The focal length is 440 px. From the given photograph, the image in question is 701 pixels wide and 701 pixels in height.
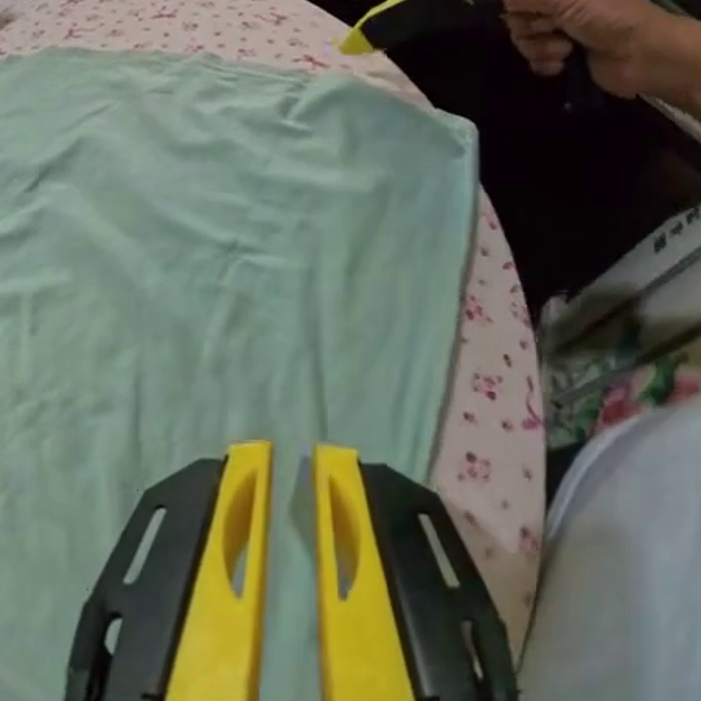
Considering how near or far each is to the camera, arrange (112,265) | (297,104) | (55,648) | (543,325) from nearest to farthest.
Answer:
(55,648) → (112,265) → (297,104) → (543,325)

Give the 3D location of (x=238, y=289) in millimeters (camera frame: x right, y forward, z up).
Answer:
(-63, 249, 36)

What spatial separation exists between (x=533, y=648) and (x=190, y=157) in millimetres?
381

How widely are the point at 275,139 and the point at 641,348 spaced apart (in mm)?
643

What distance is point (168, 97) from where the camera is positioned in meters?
0.315

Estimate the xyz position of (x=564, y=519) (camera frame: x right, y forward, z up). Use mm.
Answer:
(140, 247, -100)

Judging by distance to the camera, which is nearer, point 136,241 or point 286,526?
point 286,526

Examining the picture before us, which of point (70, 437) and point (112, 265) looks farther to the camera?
point (112, 265)

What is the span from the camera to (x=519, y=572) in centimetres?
21.4

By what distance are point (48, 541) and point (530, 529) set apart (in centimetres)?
26.4

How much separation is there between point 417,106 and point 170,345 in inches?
11.33

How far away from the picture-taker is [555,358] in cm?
92.8

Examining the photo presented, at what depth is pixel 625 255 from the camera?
30.86 inches

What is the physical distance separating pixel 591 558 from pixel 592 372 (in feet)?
2.143

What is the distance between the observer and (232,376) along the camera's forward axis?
0.742ft

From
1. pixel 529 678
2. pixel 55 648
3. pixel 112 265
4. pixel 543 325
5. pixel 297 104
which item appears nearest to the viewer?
pixel 55 648

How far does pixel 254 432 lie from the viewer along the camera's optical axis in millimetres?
216

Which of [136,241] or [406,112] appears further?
[406,112]

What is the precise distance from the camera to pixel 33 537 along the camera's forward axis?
0.559ft

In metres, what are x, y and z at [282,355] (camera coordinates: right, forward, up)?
(-0.037, 0.236, -0.002)

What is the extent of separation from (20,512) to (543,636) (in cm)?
29.5

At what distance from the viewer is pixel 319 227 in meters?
0.277

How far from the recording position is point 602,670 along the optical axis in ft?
0.492
